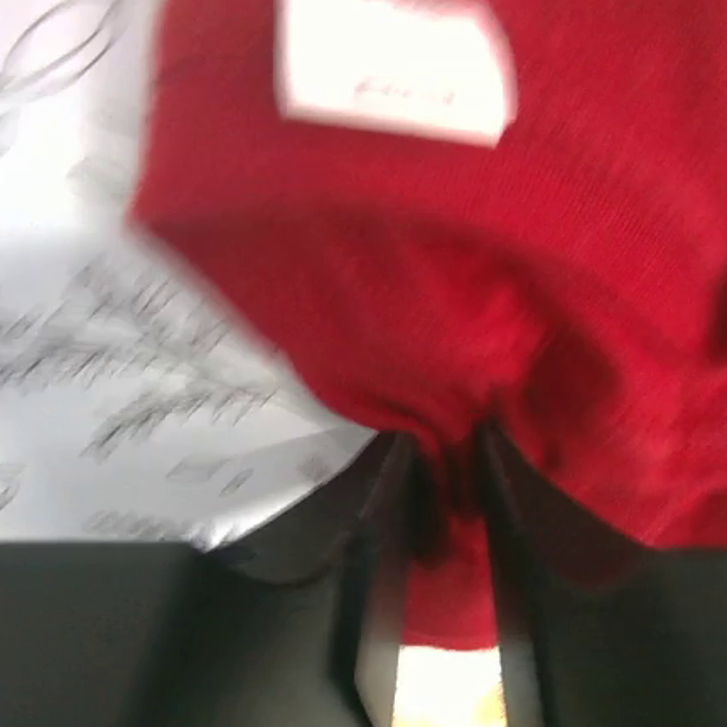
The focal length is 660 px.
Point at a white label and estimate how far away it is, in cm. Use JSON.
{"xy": [385, 51], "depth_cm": 10.2}
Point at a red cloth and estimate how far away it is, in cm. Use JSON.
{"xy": [692, 279], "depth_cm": 13.0}
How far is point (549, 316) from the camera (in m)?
0.126
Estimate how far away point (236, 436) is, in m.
0.134
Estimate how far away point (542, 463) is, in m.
0.142
